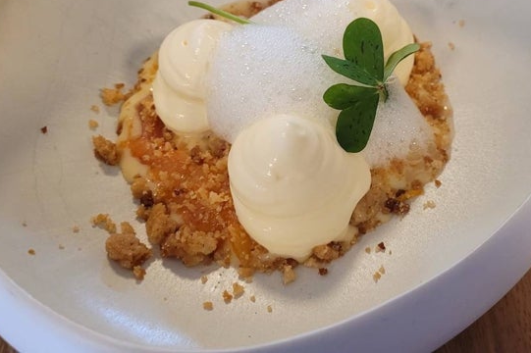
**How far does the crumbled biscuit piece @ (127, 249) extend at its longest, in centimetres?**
Approx. 1.4 cm.

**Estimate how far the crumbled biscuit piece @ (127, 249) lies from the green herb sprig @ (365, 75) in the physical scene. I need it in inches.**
Approx. 3.2 in.

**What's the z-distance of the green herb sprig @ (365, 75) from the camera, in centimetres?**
Approx. 25.4 cm.

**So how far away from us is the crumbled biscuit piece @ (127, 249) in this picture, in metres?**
Approx. 0.248 m.

